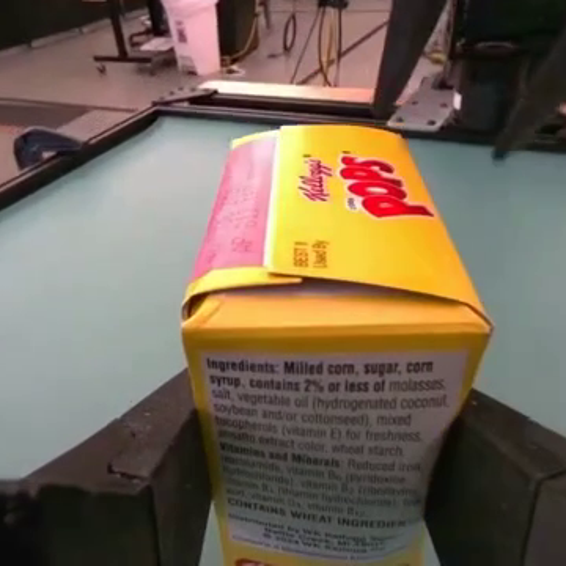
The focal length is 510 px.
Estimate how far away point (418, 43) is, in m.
0.179
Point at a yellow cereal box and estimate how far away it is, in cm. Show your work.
Location: (337, 329)
Edges: (184, 345), (485, 345)
Size in pixels = 485 − 184 = 301 px
True size ≈ 4.0 cm
Depth = focal length × true size / size in pixels = 510 × 4.0 / 301 = 6.8 cm
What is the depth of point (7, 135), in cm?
350.4
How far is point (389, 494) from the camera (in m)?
0.082
